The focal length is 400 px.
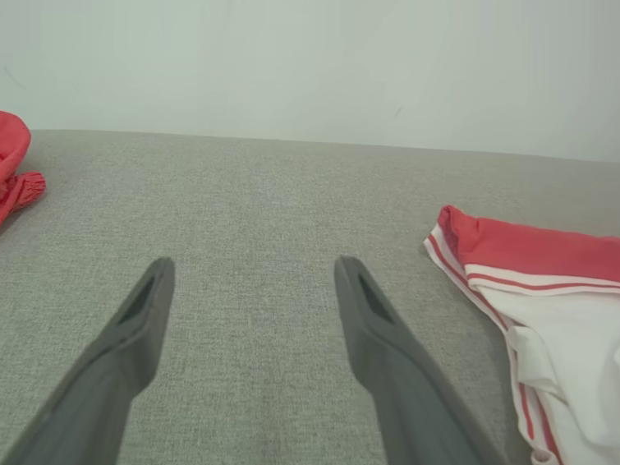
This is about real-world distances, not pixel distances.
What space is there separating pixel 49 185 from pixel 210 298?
198 millimetres

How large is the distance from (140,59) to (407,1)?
1.263ft

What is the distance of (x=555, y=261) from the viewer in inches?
10.49

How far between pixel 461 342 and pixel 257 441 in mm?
129

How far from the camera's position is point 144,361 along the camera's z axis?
80 millimetres

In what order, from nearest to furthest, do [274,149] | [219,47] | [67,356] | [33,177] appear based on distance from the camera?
[67,356], [33,177], [274,149], [219,47]

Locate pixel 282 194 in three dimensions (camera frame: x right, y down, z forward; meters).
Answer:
(-0.024, -0.032, 0.339)

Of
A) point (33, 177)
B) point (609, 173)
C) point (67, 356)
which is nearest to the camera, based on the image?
point (67, 356)

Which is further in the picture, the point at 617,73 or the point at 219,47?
the point at 617,73

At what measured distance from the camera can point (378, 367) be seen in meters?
0.088

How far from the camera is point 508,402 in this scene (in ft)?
0.694

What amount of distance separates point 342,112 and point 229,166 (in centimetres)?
32.6

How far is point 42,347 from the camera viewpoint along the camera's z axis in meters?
0.184

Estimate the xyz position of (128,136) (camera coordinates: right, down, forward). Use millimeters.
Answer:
(-202, -108, 426)

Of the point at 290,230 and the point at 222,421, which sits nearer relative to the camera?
the point at 222,421

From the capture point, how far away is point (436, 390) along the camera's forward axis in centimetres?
7.5

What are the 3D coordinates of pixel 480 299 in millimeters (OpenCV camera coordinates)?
(100, 40, 251)

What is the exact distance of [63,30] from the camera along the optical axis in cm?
52.2

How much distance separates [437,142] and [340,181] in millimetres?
388

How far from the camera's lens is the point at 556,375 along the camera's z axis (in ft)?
0.676

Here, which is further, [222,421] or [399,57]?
[399,57]

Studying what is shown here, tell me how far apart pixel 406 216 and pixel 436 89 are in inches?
15.77

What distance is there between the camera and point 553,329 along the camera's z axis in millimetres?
229
